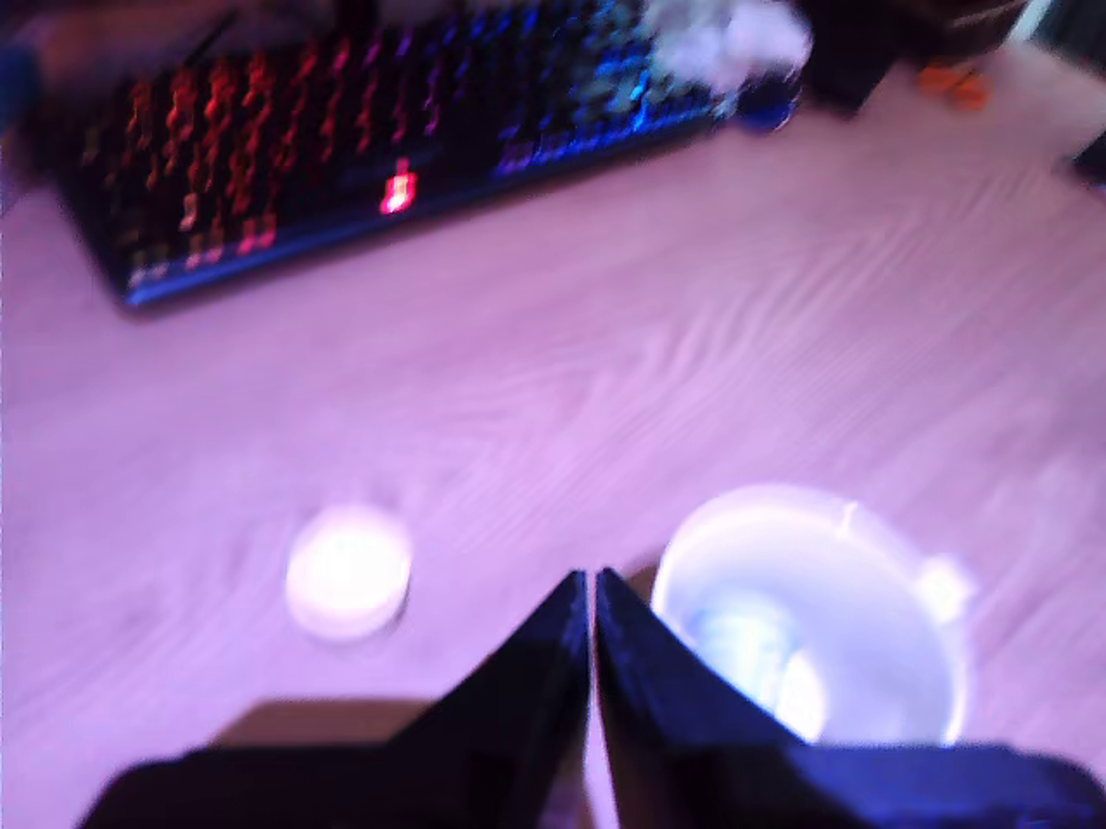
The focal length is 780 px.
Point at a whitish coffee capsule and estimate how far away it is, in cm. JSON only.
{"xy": [349, 572], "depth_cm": 23.8}
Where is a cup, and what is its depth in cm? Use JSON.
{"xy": [813, 631], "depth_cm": 24.9}
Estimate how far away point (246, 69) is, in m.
0.406
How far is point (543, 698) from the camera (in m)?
0.086
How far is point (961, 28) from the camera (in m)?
0.567
